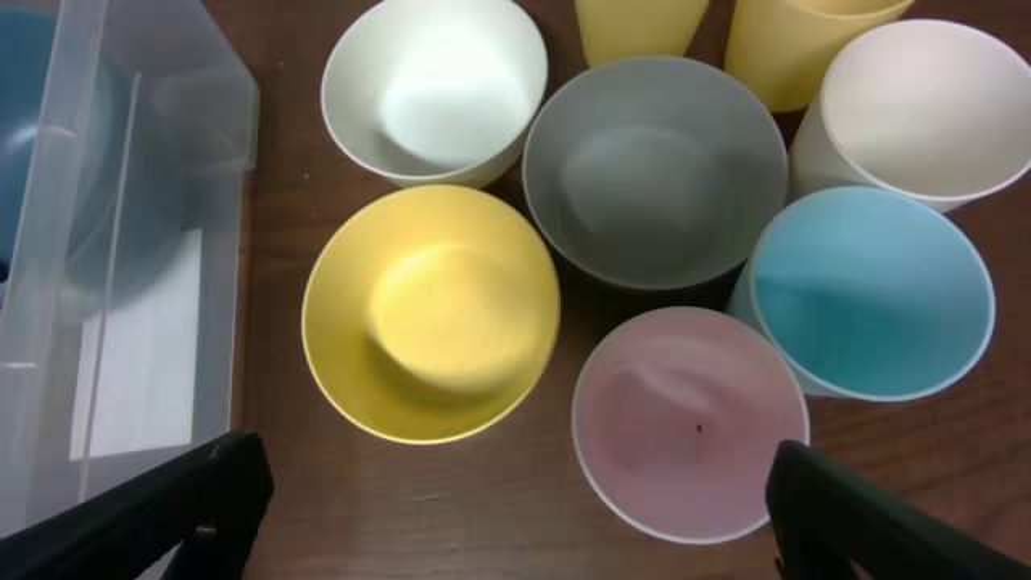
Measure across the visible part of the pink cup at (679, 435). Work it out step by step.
True size ≈ 7.5 cm
Edge pixels: (633, 524), (738, 322)
Apparent size = sqrt((738 - 633)^2 + (524 - 322)^2) = 228 px
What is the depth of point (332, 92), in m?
0.273
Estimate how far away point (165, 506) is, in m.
0.069
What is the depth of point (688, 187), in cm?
28.1
